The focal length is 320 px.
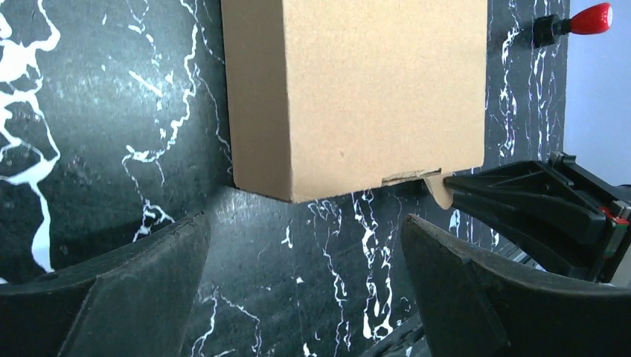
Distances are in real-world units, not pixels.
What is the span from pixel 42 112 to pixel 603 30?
22.68 inches

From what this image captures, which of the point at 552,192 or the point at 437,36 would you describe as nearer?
the point at 437,36

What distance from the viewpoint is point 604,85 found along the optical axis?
1.751 feet

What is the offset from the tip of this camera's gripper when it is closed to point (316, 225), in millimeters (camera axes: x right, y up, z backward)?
(7, -15, -88)

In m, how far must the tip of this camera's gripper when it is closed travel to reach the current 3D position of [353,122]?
0.06

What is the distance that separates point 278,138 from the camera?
0.15 metres

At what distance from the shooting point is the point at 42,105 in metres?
0.14

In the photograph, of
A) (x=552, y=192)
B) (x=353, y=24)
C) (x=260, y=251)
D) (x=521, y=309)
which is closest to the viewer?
(x=521, y=309)

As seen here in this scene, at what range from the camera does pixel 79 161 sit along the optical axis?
147 millimetres

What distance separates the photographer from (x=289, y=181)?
0.15 m

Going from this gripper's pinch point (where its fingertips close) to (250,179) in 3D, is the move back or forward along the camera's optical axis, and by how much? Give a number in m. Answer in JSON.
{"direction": "forward", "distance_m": 0.030}

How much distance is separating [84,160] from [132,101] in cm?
3.6

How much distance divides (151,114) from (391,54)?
5.30 inches

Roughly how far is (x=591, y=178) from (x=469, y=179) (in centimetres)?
8.8

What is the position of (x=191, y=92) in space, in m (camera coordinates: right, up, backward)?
(-0.064, 0.048, -0.174)

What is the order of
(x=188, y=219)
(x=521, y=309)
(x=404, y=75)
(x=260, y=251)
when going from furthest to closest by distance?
(x=260, y=251), (x=404, y=75), (x=188, y=219), (x=521, y=309)

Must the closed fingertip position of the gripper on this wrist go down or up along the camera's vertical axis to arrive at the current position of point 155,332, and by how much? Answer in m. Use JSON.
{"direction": "down", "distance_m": 0.029}

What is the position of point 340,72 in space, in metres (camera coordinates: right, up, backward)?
(0.015, 0.055, -0.161)

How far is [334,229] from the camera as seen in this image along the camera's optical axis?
250mm

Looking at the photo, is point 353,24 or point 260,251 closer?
point 353,24

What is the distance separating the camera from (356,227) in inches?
10.38

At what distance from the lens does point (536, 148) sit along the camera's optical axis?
495 millimetres

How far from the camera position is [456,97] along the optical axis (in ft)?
0.75

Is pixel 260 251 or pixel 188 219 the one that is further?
pixel 260 251

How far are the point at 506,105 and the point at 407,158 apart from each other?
0.30 metres

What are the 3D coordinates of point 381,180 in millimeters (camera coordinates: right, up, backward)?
(42, 1, -187)

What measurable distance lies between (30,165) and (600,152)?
0.76m
